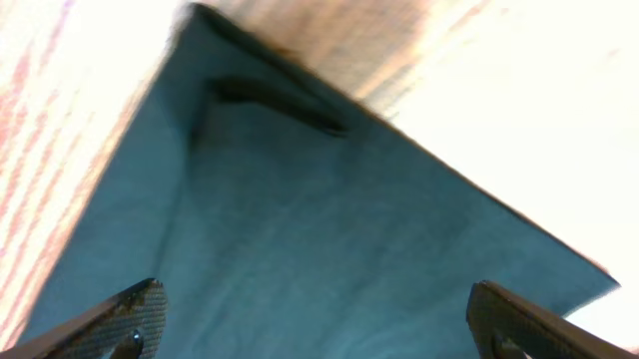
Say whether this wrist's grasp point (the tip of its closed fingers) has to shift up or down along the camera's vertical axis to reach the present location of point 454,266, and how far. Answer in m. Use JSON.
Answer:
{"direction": "down", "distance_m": 0.027}

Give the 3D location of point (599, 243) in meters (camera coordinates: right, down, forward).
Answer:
(0.194, 0.045, 0.220)

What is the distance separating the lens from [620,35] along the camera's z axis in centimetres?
15.1

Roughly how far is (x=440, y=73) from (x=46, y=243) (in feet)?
0.812

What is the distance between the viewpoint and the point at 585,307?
25.6cm

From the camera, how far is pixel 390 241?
0.210 m

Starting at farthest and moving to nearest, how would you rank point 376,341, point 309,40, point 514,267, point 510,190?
point 376,341 > point 514,267 > point 510,190 > point 309,40

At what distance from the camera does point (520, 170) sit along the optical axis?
7.33 inches

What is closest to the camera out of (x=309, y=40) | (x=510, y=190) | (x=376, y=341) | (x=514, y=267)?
(x=309, y=40)

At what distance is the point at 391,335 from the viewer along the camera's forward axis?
0.261m

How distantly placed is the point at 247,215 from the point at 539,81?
0.563ft

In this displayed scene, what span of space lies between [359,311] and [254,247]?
3.91 inches

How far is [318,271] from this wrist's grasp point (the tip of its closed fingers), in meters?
0.128

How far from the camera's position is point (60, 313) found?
22.8 centimetres

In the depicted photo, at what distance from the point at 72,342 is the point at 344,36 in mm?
140

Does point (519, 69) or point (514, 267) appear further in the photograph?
point (514, 267)

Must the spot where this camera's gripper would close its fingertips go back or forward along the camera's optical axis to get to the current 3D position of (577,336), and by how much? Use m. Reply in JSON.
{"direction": "back", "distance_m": 0.034}

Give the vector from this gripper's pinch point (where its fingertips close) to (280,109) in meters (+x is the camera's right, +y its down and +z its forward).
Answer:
(-0.018, -0.069, 0.066)

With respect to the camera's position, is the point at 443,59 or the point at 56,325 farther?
the point at 56,325

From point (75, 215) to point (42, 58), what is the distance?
0.089 meters

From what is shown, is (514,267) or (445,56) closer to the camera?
(445,56)

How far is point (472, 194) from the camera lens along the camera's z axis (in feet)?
0.636

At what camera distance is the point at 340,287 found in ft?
0.752

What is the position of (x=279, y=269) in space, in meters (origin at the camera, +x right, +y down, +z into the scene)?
(-0.025, 0.062, 0.217)

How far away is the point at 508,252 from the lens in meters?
0.220

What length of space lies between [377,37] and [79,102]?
145mm

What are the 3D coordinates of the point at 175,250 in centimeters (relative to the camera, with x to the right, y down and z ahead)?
(-9.0, 4.6, 20.4)
